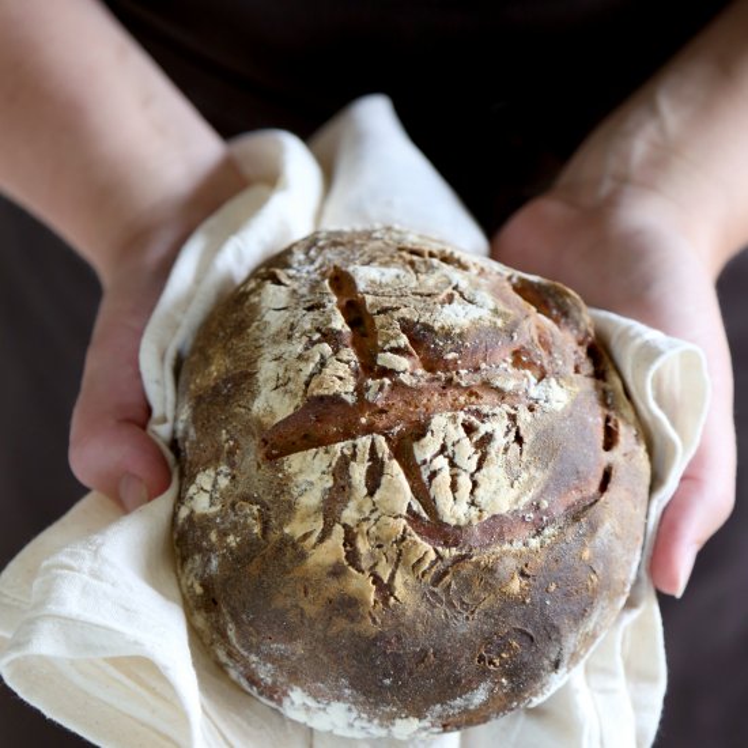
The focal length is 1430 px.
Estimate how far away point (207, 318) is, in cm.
62.9
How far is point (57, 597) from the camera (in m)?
0.542
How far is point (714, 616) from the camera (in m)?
0.760
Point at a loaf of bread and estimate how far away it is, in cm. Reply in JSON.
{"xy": [403, 486], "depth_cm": 55.7}
